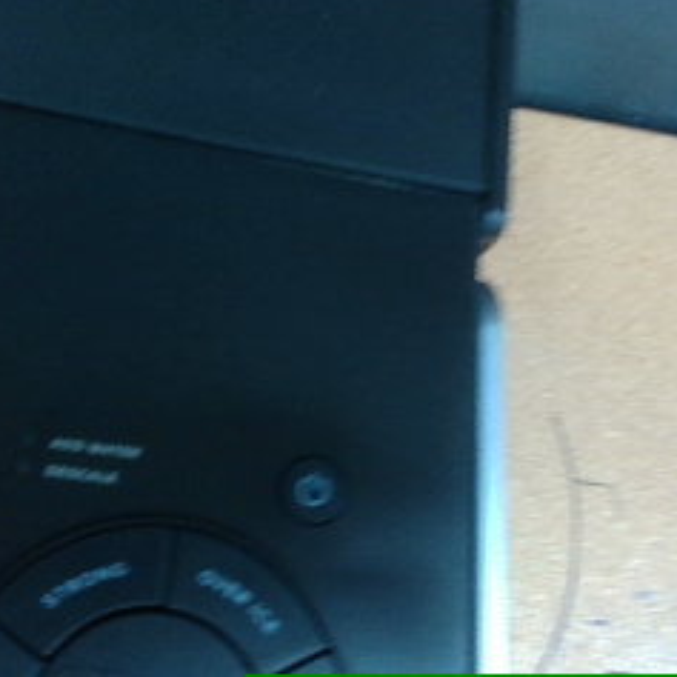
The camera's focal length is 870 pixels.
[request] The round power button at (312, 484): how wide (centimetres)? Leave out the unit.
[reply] 1.0
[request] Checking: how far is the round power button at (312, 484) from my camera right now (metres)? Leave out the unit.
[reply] 0.157
